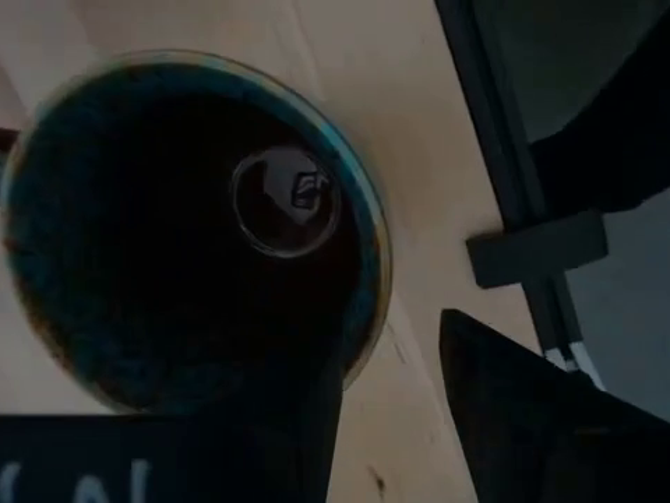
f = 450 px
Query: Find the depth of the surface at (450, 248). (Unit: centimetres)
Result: 21.4 centimetres
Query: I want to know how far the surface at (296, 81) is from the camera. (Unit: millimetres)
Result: 203 millimetres
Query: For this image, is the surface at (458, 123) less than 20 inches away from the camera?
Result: yep
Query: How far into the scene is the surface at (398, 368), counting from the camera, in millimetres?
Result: 232 millimetres
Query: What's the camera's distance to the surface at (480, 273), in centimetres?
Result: 21.0 centimetres
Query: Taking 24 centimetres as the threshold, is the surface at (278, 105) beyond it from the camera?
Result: nope
